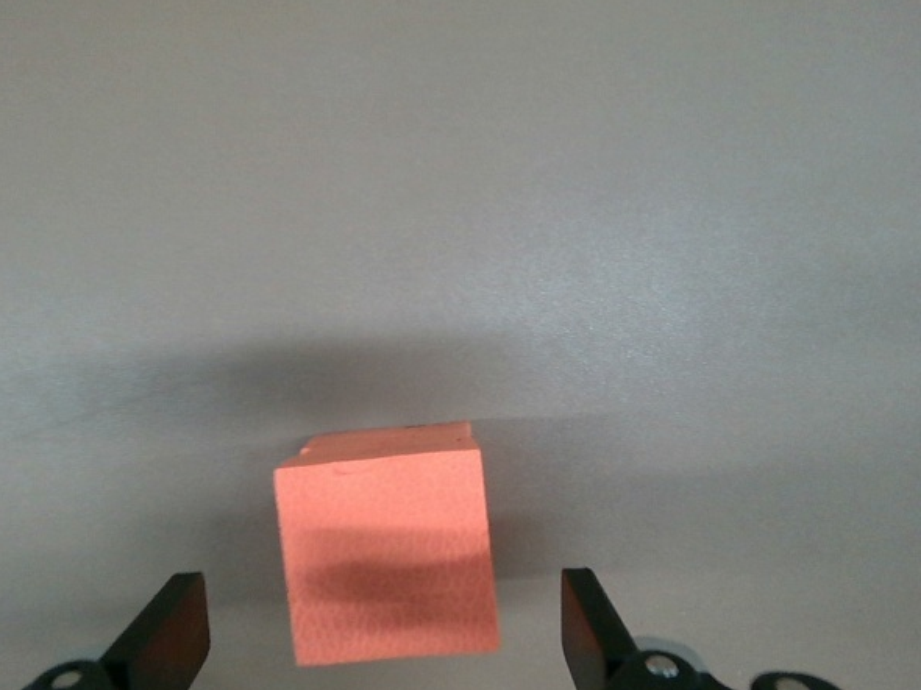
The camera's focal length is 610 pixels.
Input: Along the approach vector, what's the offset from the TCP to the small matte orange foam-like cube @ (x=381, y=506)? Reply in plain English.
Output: In the pointing direction, the distance still to close between the jaws and the small matte orange foam-like cube @ (x=381, y=506) is 1.0 cm.
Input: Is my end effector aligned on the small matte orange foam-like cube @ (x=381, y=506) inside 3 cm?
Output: yep
